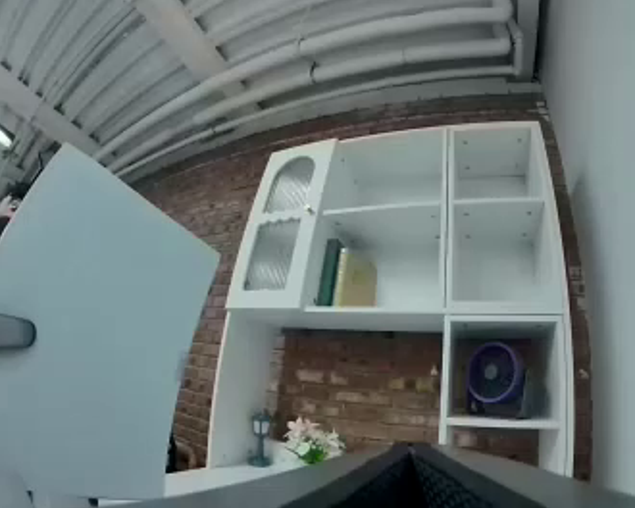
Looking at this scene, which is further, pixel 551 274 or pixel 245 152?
pixel 245 152

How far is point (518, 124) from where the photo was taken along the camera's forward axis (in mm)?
788

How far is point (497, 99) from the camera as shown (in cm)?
133.1

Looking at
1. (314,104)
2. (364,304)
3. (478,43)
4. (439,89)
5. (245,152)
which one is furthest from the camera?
(245,152)

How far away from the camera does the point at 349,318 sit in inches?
33.75

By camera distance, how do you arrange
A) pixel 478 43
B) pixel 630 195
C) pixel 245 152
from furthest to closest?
pixel 245 152 → pixel 478 43 → pixel 630 195

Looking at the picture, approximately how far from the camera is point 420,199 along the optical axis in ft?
3.59

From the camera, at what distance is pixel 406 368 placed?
93.1 centimetres

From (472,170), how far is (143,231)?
3.508 feet

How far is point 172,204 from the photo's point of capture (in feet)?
7.63

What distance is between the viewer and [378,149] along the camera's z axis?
1.07 m

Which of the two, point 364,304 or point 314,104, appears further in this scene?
point 314,104

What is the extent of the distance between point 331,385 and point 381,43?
1650 mm

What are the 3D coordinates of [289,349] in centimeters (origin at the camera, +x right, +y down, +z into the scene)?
(-12.8, 39.3, 120.9)

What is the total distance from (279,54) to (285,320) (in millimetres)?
1397

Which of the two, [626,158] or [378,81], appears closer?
[626,158]

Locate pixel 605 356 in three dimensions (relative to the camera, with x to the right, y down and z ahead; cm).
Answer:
(81.7, 27.5, 53.4)

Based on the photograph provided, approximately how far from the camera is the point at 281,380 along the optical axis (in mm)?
1166

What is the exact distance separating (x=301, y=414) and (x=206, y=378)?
0.58 m

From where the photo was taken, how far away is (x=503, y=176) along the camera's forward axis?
0.97m

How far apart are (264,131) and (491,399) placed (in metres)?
2.16

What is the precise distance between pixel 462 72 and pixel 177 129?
1.98 metres

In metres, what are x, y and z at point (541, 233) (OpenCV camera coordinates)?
(0.627, -0.084, 0.676)
